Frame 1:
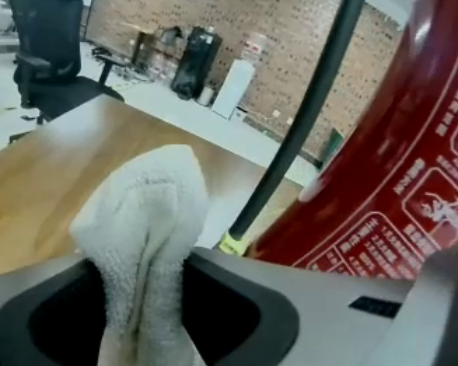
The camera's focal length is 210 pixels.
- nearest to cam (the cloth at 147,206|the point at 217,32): the cloth at 147,206
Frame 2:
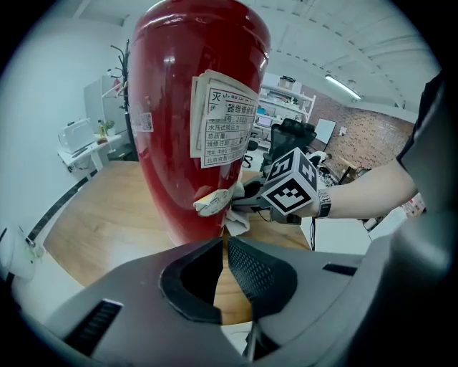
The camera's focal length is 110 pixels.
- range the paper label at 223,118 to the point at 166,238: 1.1 feet
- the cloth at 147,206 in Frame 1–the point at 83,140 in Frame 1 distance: 0.9 feet
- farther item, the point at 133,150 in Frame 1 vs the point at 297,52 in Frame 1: the point at 297,52 in Frame 1
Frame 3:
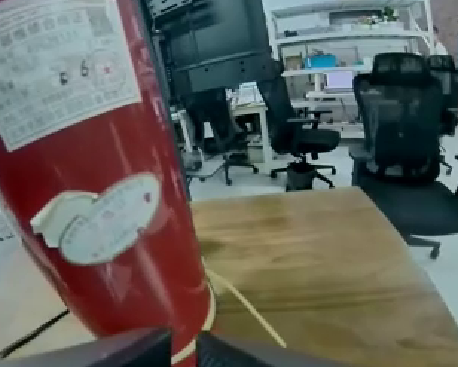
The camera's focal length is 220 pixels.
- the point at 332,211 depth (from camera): 1.5 feet
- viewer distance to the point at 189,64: 3.0 feet
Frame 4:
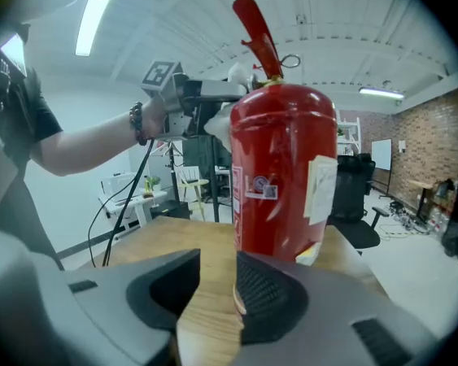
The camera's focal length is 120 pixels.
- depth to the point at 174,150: 4.3 feet
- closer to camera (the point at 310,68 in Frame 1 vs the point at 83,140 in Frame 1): the point at 83,140 in Frame 1
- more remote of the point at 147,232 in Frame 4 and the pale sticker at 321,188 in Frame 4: the point at 147,232 in Frame 4
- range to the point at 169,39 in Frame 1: 8.7 feet
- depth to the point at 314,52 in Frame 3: 9.3 feet
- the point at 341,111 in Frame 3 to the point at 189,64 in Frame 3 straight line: 8.6 feet
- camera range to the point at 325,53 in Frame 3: 9.0 feet
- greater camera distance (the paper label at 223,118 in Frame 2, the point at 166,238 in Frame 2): the point at 166,238 in Frame 2
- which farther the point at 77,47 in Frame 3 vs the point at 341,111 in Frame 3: the point at 341,111 in Frame 3
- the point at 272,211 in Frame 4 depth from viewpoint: 0.3 feet
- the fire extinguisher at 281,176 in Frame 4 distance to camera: 0.3 feet
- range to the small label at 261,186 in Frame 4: 0.4 feet
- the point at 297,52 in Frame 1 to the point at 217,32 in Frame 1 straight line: 4.0 feet
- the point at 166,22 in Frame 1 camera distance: 9.2 feet
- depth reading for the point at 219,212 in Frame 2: 0.4 feet
